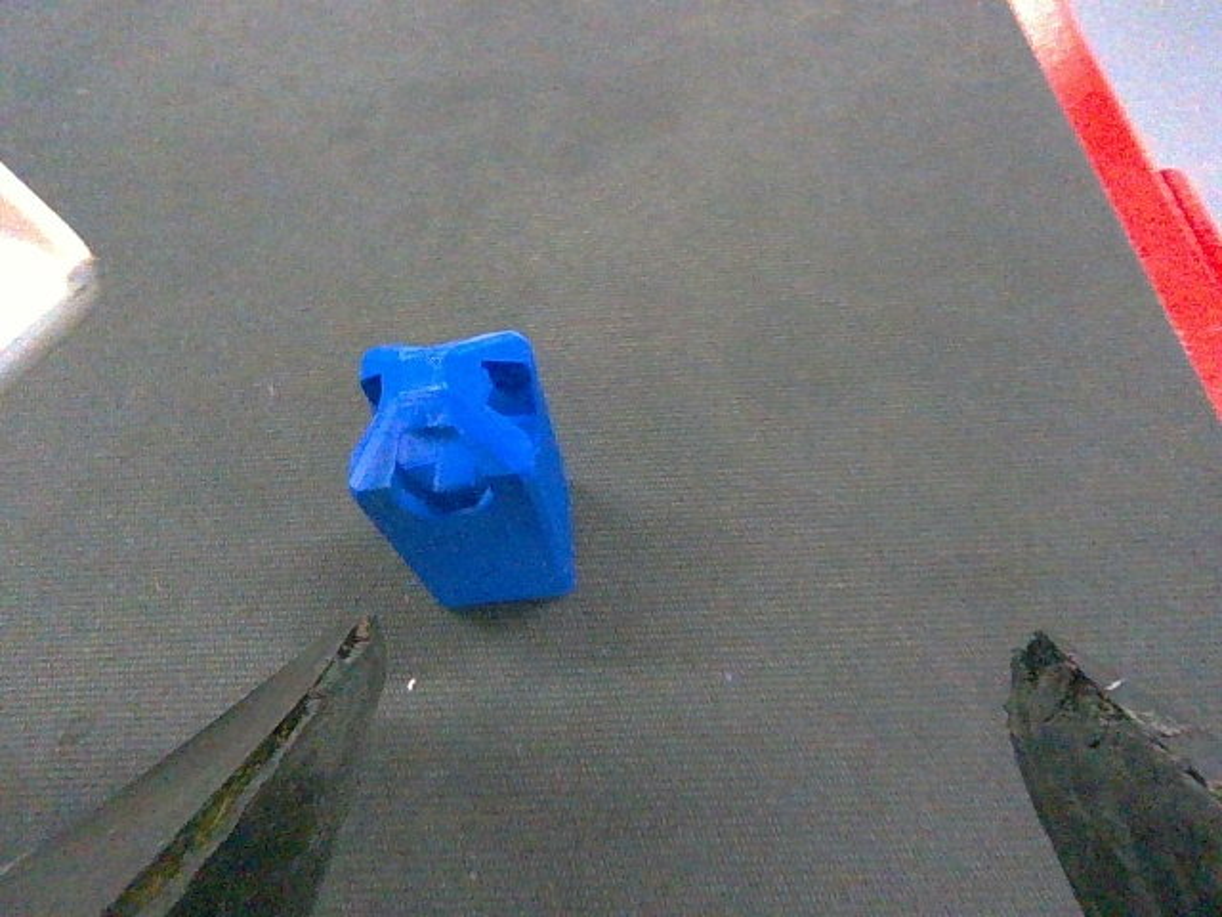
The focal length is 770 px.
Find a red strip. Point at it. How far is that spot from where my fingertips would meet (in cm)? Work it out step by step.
Where the fingertips would meet: at (693, 645), depth ≈ 10.1 cm
Red strip: at (1165, 218), depth ≈ 33.1 cm
Ahead = object depth − fingertip depth = 33.1 − 10.1 = 23.0 cm
Right of the fingertips ≈ 22.7 cm
Down from the fingertips ≈ -13.4 cm
Straight-line distance = √(ahead² + right² + down²) = √(23.0² + 22.7² + (-13.4)²) = 35.0 cm
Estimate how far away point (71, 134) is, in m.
0.430
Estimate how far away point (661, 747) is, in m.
0.228
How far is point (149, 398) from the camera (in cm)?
31.5
